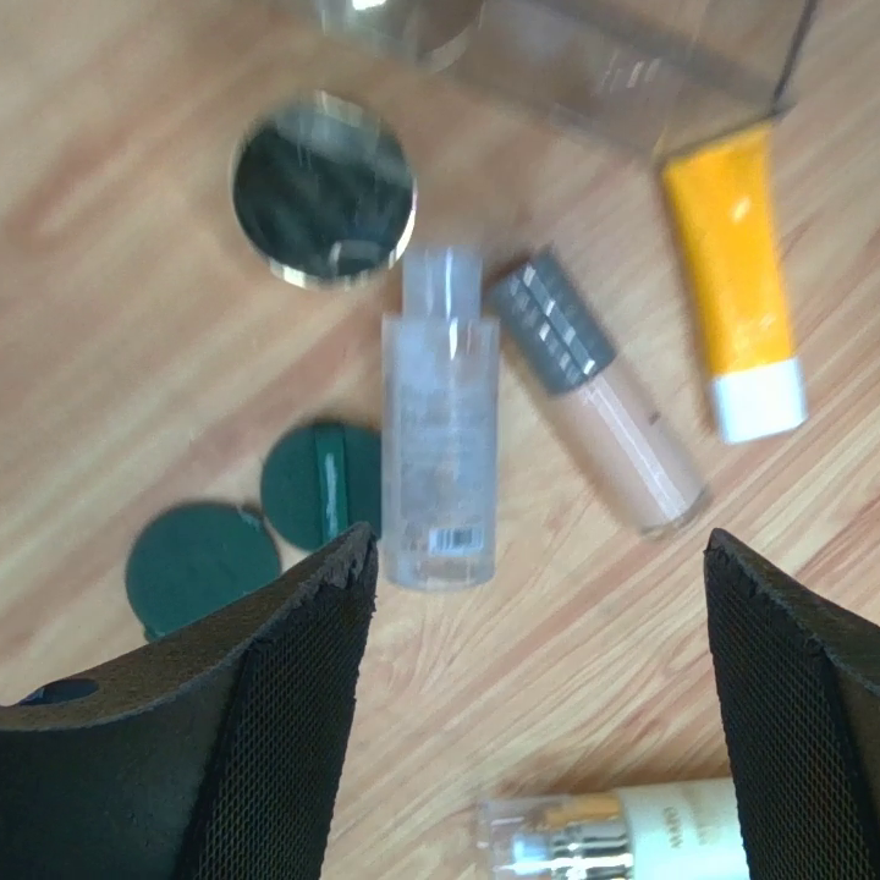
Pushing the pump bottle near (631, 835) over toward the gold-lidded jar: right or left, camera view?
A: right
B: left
B
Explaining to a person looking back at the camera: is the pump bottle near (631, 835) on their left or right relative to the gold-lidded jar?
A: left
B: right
A
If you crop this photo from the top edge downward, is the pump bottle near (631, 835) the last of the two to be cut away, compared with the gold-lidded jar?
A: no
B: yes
B
